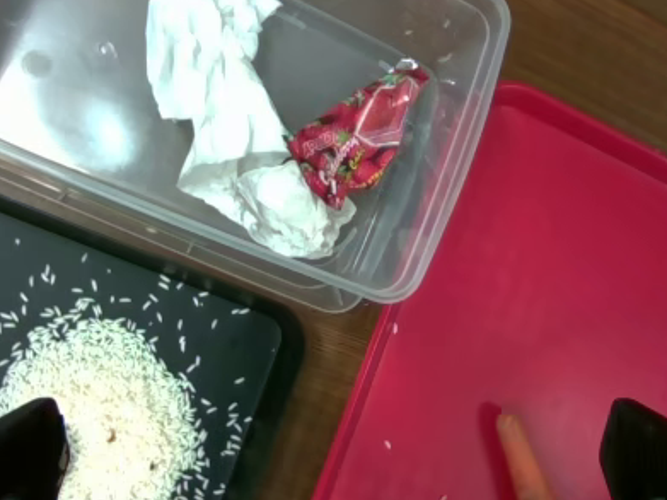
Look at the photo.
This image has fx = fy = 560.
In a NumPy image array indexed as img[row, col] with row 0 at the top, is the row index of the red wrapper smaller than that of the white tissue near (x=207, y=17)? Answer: No.
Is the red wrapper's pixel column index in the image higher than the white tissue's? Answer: Yes.
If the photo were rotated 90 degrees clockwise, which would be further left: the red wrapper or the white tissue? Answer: The red wrapper.
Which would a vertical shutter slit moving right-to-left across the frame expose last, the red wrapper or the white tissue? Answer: The white tissue.
